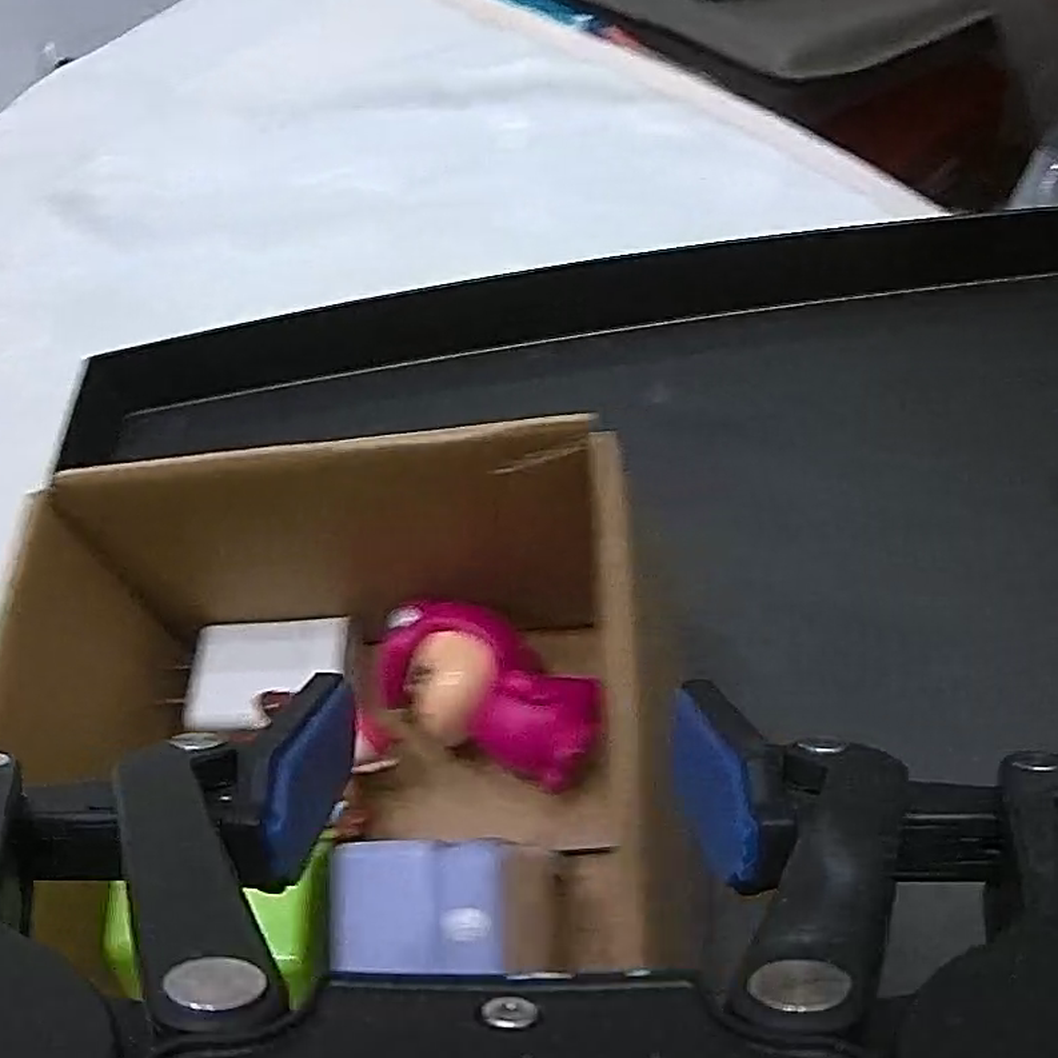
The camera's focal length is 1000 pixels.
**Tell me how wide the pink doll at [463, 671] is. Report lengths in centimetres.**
3.4 centimetres

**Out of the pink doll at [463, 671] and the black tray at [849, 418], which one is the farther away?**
the black tray

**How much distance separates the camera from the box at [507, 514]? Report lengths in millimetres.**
239 millimetres

